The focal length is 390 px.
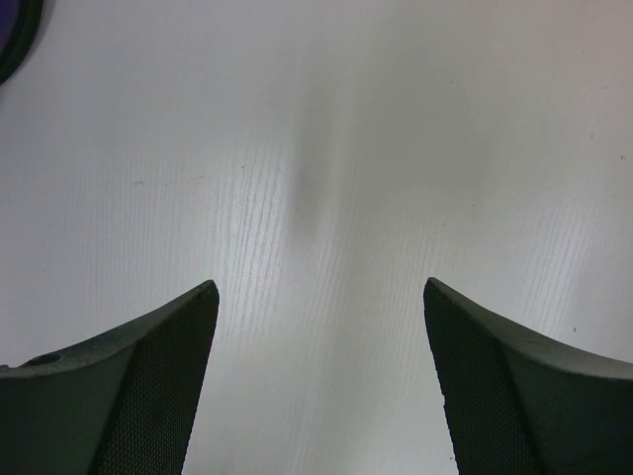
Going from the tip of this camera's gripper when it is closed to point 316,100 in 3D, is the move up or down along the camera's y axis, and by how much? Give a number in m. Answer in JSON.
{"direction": "up", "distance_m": 0.117}

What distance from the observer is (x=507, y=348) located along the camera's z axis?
82 mm

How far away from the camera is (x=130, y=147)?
281 millimetres

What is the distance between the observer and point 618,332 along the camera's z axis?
12.22 inches

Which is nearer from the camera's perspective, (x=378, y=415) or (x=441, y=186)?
(x=441, y=186)

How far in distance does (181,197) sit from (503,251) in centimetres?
24.9

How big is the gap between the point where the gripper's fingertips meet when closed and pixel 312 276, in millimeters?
152

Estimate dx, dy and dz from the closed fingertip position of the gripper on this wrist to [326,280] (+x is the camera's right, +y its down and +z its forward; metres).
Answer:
(0.005, 0.013, 0.152)

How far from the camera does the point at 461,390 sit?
4.29 inches

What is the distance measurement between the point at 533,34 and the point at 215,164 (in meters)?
0.244

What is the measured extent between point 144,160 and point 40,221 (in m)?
0.095

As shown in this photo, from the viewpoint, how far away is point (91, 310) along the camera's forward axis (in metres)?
0.305

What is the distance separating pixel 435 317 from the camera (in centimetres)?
13.4

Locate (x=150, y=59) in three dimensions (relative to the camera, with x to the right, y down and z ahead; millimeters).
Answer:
(-120, -126, 270)

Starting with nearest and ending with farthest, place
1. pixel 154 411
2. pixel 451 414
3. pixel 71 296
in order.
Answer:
pixel 154 411, pixel 451 414, pixel 71 296

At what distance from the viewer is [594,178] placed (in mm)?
287

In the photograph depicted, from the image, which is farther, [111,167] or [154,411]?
[111,167]

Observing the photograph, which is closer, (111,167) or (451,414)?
(451,414)

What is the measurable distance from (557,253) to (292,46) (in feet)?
0.826

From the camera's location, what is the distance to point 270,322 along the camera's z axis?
307 mm

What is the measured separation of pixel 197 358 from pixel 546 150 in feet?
0.917

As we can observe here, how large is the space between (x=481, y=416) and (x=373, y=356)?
0.225 meters

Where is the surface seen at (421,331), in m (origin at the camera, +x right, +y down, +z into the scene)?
(0.080, 0.073, 0.310)

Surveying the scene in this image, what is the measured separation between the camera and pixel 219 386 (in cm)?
31.8

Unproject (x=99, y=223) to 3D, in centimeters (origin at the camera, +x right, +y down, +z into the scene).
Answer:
(-16.9, -1.2, 29.2)

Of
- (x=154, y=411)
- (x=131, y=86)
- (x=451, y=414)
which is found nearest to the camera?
(x=154, y=411)

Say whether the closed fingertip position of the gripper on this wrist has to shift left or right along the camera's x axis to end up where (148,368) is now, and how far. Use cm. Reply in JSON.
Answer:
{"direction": "left", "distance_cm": 4.0}
